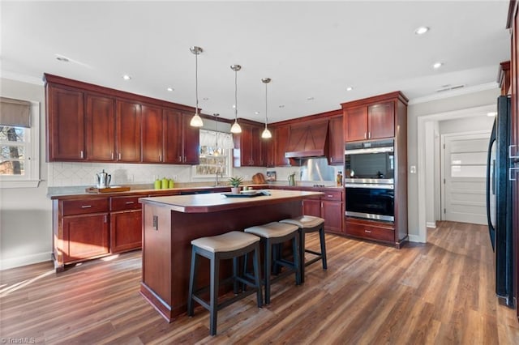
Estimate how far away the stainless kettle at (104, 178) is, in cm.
358.4
